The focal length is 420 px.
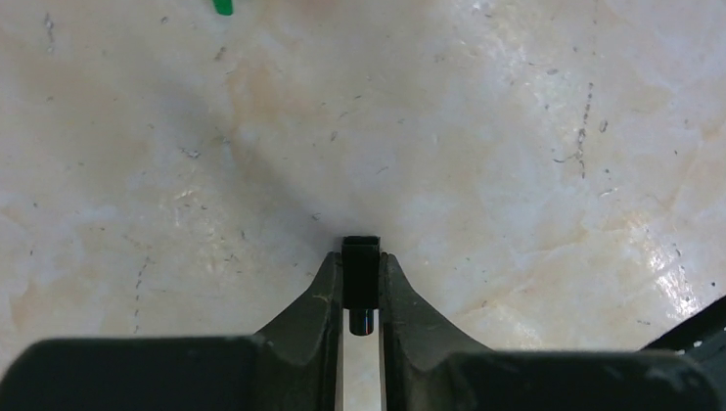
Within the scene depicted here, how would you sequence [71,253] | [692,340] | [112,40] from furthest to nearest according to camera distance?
1. [692,340]
2. [71,253]
3. [112,40]

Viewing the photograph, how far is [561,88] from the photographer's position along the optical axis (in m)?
0.138

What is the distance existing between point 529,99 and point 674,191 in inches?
2.64

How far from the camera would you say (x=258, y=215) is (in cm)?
14.7

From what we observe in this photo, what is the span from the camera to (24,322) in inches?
6.10

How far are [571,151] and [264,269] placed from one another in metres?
0.116

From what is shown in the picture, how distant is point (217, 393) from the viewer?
0.031m

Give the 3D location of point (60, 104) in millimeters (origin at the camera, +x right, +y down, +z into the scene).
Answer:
(-95, -32, 131)

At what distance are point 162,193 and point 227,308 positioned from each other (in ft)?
0.159

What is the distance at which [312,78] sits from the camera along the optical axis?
0.133 meters

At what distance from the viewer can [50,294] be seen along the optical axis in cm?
15.2

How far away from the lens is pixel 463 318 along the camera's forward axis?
0.165 metres

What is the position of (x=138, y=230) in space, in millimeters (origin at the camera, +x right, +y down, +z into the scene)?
(-78, 9, 146)

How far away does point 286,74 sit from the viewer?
0.132m

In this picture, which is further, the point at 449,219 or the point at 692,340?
the point at 692,340

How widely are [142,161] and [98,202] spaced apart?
22mm

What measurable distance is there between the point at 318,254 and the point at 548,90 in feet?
0.315

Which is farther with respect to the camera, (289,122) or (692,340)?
(692,340)

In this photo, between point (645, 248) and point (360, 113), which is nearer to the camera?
point (360, 113)

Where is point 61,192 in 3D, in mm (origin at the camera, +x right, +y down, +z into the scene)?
(-101, -4, 140)

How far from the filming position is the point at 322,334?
79 mm

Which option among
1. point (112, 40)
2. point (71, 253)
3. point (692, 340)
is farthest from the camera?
point (692, 340)

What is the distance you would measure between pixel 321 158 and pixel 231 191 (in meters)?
0.033
